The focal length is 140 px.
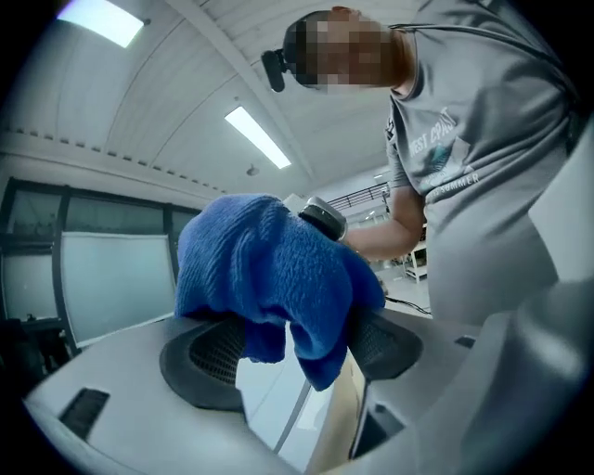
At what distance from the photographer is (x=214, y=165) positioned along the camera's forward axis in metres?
2.014

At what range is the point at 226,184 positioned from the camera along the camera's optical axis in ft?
8.663

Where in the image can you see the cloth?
(269, 268)

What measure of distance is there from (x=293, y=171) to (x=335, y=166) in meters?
1.042

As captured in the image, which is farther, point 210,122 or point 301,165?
point 301,165

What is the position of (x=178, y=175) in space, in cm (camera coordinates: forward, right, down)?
(184.4, -203.5, -105.2)

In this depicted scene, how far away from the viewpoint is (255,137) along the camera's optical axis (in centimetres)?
136.2

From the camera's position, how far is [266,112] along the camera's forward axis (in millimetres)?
1387

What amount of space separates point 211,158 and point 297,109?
1463 millimetres

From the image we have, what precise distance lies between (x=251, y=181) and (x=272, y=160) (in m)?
1.192

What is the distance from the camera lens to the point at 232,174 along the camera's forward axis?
241.3cm

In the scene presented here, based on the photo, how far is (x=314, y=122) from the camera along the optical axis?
5.699 ft

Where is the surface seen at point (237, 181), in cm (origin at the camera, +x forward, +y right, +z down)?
(266.7, -127.6, -117.0)

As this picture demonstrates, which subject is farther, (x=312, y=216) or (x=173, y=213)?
(x=173, y=213)

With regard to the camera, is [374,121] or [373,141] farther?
[373,141]

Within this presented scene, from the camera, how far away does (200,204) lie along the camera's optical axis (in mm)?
2454

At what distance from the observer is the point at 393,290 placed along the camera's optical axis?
2.431 m

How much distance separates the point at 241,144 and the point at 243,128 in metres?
0.714
